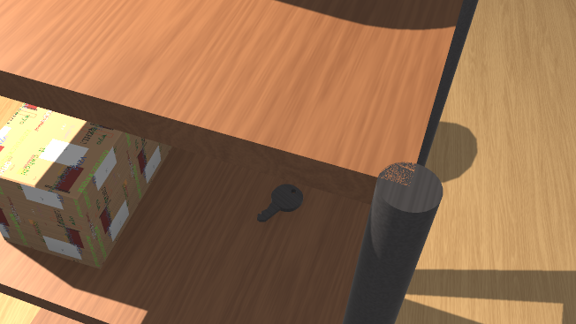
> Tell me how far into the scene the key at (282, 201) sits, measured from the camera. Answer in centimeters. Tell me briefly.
Around 44.8 centimeters.
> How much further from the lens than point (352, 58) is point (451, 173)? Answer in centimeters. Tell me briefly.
Around 78.7 centimeters deeper.
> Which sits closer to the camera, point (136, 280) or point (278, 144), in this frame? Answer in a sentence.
Point (278, 144) is closer to the camera.
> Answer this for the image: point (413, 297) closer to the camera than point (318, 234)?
no
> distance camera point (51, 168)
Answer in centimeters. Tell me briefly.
Close to 36.5 centimeters.
